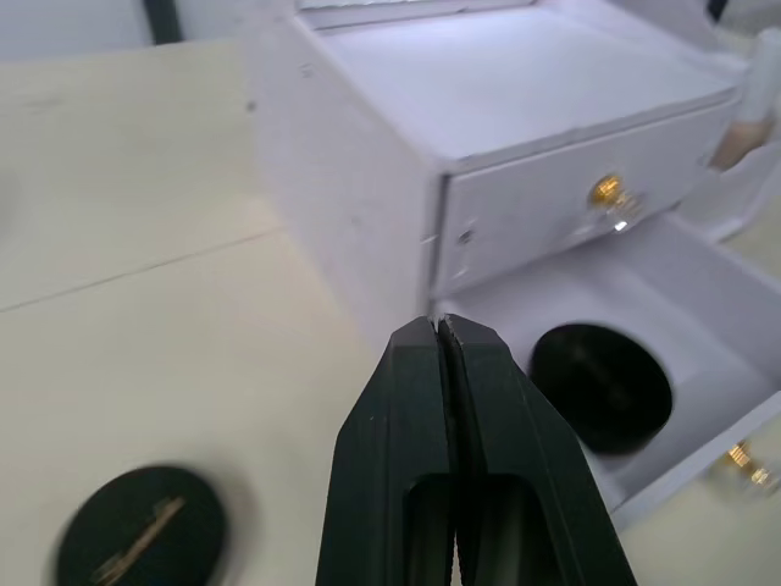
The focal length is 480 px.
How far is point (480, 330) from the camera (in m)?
0.084
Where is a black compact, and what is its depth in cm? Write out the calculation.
Location: (601, 379)
Edges: (557, 326), (650, 438)
Size in pixels = √((650 - 557)² + (438 - 326)²) = 146 px
Actual size ≈ 5.1 cm
Depth = focal length × actual size / size in pixels = 480 × 5.1 / 146 = 16.8 cm
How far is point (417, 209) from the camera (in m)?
0.153
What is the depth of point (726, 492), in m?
0.186
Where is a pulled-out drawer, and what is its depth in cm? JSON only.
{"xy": [657, 283], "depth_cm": 25.9}
